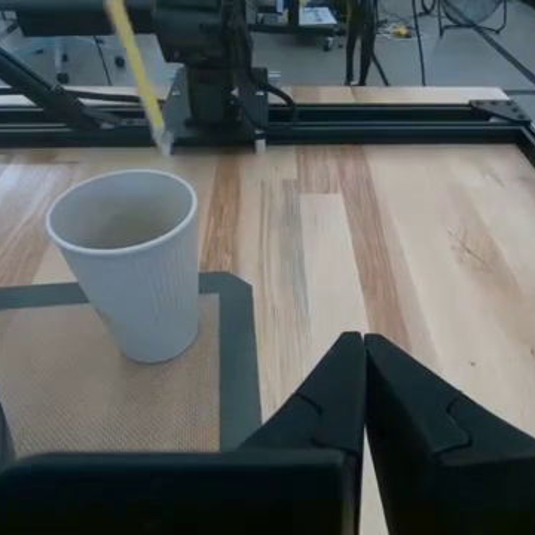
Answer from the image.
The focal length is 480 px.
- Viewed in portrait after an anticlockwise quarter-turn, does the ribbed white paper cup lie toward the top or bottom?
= bottom
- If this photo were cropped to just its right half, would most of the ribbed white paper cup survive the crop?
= no
